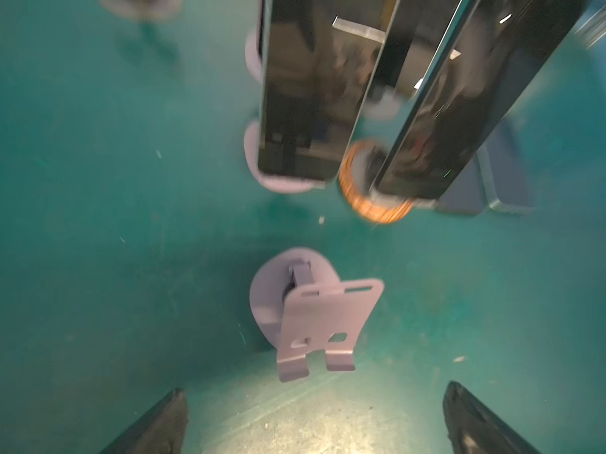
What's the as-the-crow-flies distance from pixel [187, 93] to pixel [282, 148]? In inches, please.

~5in

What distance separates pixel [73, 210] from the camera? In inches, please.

~8in

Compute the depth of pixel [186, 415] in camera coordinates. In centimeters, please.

~9cm

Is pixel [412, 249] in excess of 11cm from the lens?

yes

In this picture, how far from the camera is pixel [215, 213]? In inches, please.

~9in

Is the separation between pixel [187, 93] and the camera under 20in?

yes

